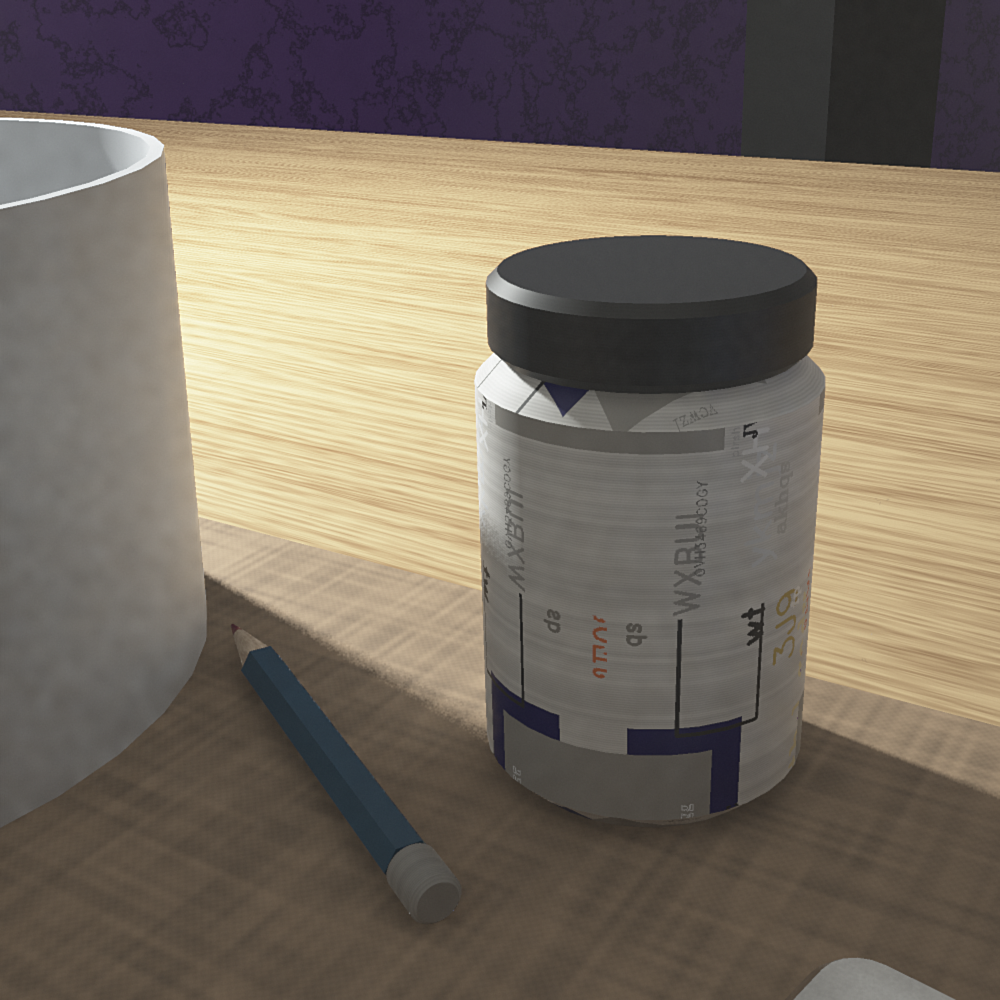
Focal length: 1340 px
What distance separates the pencil at (351, 786) from the camera?
25 centimetres
what's the real distance the spot at pixel (517, 264) to the jar at (648, 521)
5 centimetres
When you look at this photo, can you tell me which of the two, the spot at pixel (820, 561) or the jar at (648, 521), is positioned farther away from the camera that took it?
the spot at pixel (820, 561)
Please report the distance between the lens and the spot at pixel (26, 106).
236 centimetres
I need to know: is the spot at pixel (517, 264) over 50 centimetres from the camera? (Y/N)
N
The pencil at (351, 786) from the spot at pixel (513, 463), distance?
7 centimetres
Give the depth of the spot at pixel (543, 614) relative to the camera.
24 centimetres
